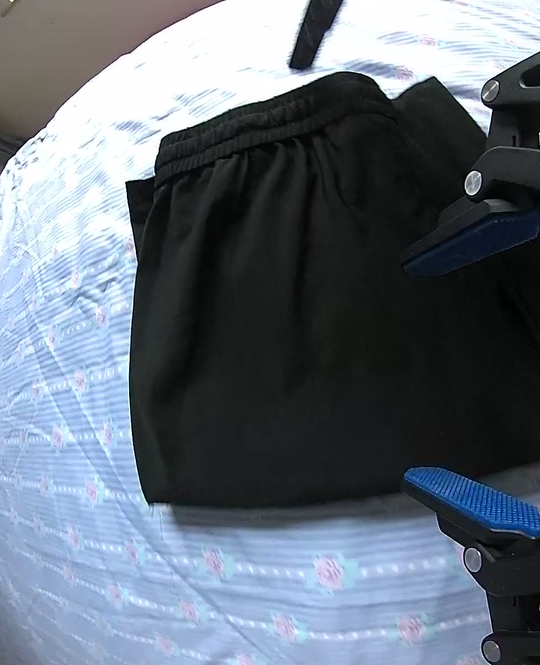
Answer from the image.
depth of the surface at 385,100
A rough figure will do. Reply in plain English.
Looks like 18 cm.
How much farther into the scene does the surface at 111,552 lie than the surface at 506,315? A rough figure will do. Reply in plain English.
The surface at 111,552 is farther by 9 cm.
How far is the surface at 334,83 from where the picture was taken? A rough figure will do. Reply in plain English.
Looks like 18 cm.
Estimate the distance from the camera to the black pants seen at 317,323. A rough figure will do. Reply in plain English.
It's about 18 cm away.
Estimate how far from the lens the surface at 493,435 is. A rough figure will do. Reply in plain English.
Around 14 cm.
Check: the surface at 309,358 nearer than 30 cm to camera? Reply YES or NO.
YES.
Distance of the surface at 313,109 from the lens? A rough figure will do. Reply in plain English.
That's 19 cm.
